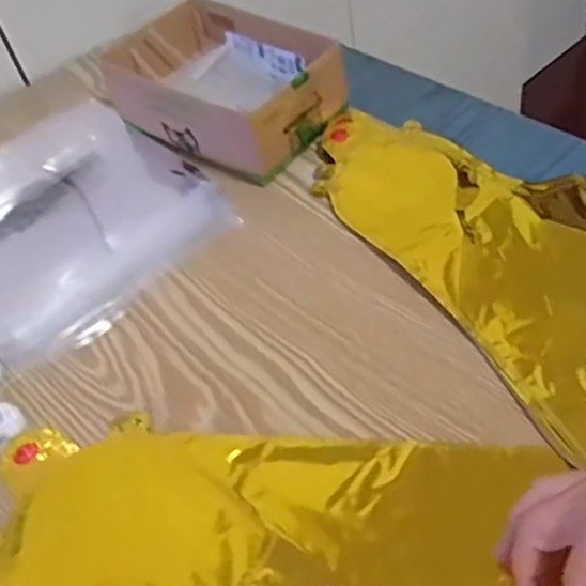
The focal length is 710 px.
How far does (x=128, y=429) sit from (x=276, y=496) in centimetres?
11.0

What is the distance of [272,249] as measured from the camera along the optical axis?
54.6 cm

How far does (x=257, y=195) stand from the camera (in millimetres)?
594

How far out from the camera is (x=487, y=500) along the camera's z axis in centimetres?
38.8

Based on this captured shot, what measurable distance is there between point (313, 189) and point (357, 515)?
27.8 centimetres

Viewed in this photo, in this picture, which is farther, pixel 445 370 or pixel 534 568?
pixel 445 370

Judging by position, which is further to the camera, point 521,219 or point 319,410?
point 521,219

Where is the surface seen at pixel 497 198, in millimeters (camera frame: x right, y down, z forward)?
(155, -72, 525)

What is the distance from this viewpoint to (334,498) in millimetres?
404

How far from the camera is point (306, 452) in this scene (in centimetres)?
42.7

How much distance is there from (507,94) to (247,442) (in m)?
1.274

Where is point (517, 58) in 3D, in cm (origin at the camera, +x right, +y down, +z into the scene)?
(48.2, -50.5, 147.4)

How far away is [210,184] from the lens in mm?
609

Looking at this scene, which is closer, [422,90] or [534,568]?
[534,568]

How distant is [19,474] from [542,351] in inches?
12.97

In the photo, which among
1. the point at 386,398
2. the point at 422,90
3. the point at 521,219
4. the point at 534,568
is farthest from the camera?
the point at 422,90

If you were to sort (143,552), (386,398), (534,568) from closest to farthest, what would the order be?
(534,568)
(143,552)
(386,398)

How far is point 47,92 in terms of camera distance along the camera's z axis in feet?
2.554

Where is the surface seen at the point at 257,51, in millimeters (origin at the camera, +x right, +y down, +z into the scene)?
(-33, -226, 664)

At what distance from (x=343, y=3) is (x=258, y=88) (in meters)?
0.413

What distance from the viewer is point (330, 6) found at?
3.168 feet

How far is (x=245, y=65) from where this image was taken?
667mm

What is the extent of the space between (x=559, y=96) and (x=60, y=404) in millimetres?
1869
